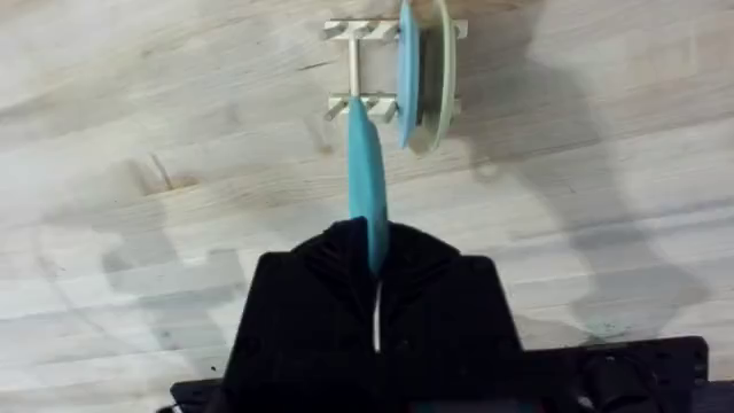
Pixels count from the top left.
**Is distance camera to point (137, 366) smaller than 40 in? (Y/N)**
Y

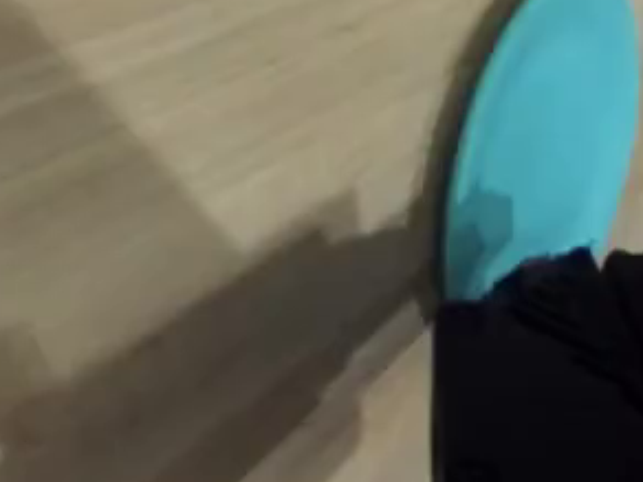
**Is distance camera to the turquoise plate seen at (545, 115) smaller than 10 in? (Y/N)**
Y

